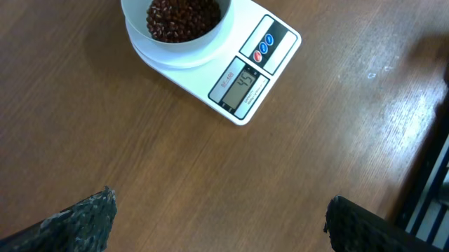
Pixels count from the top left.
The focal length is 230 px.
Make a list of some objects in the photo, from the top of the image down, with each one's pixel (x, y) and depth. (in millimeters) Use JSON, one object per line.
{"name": "white kitchen scale", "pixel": [233, 73], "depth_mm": 297}
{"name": "black metal rack", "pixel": [424, 215], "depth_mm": 274}

